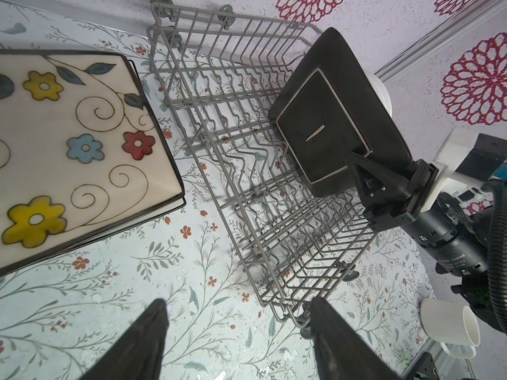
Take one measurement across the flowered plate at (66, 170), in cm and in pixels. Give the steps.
Physical size ≈ 22.7 cm
Edge pixels: (70, 51), (70, 249)
Size in pixels = 249 - 51 = 198 px
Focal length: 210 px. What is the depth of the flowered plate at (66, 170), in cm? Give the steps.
Depth = focal length · physical size / size in pixels = 210 · 22.7 / 198 = 24.1 cm
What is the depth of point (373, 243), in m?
0.549
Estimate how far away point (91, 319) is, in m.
0.239
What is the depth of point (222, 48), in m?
0.454
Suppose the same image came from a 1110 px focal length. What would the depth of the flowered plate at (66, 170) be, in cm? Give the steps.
Depth = focal length · physical size / size in pixels = 1110 · 22.7 / 198 = 127.3 cm
